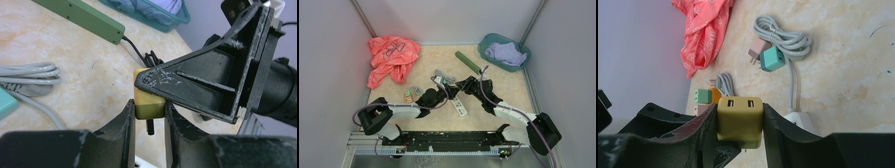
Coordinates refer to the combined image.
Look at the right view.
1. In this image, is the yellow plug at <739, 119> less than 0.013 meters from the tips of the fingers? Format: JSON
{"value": false}
